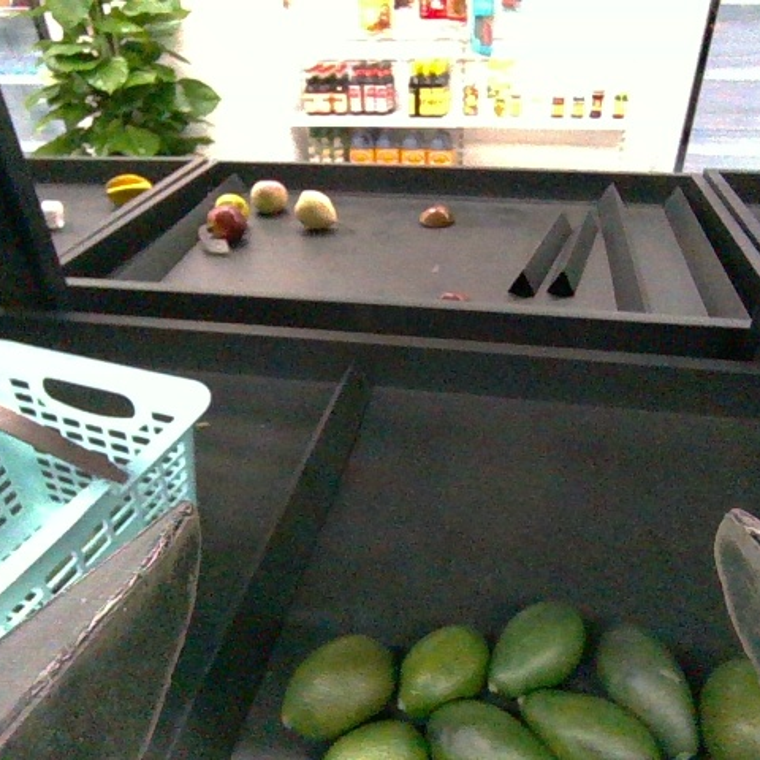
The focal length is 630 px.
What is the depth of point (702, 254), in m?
1.115
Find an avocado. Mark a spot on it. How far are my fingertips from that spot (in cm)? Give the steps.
Where the fingertips would meet: pixel (455, 529), depth ≈ 10.0 cm
Avocado: pixel (540, 645), depth ≈ 47.5 cm
Forward = object depth − fingertip depth = 47.5 − 10.0 = 37.5 cm
Right of the fingertips ≈ 9.4 cm
Down from the fingertips ≈ 17.2 cm
Total distance = √(forward² + right² + down²) = √(37.5² + 9.4² + 17.2²) = 42.3 cm
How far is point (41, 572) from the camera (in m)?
0.376
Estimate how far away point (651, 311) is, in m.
0.987
